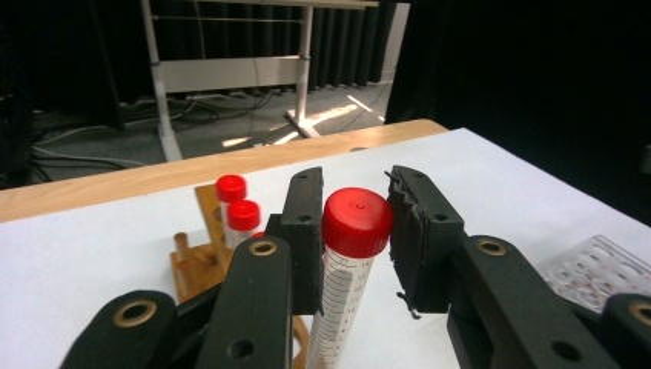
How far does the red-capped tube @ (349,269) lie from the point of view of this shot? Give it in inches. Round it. About 4in
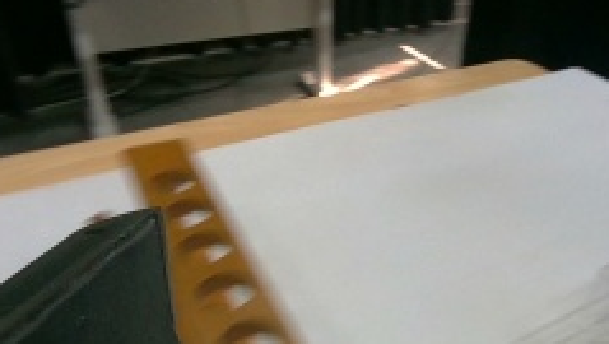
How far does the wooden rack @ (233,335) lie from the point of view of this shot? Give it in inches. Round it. About 8in
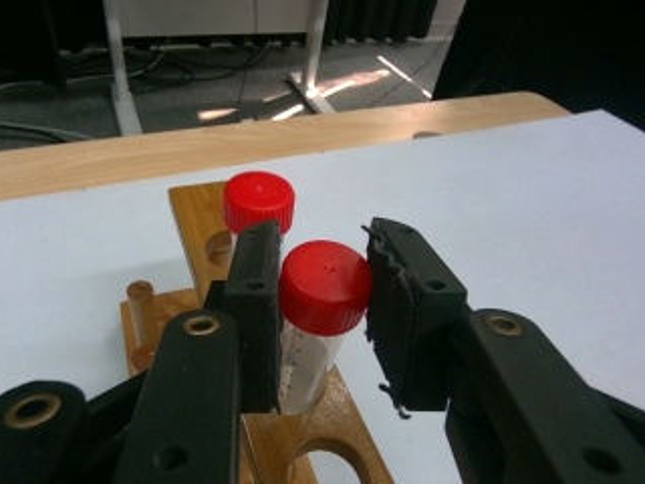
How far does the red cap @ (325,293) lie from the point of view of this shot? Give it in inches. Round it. About 3in
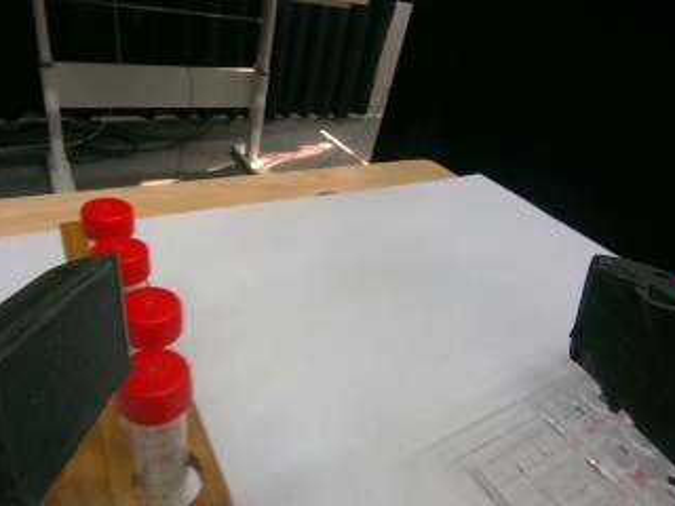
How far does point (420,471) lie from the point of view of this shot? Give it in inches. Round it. About 11in
